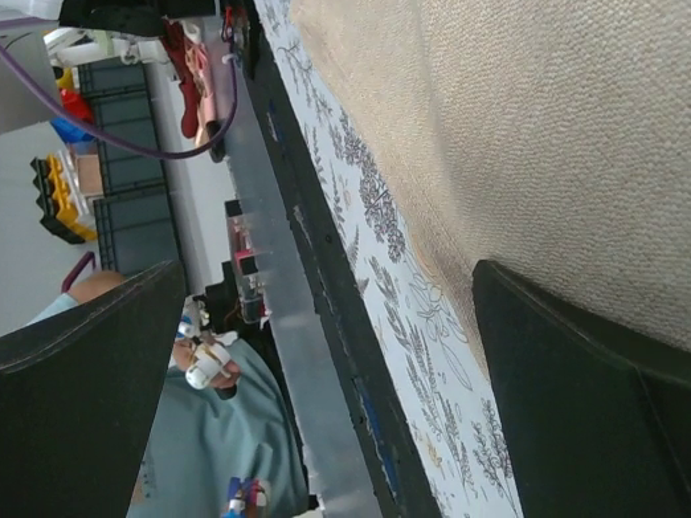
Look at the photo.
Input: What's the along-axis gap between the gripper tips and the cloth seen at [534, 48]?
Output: 1.2 cm
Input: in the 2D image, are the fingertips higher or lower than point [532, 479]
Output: higher
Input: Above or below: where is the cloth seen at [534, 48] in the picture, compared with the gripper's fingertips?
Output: above
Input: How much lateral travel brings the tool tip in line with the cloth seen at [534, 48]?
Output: 4.3 cm right
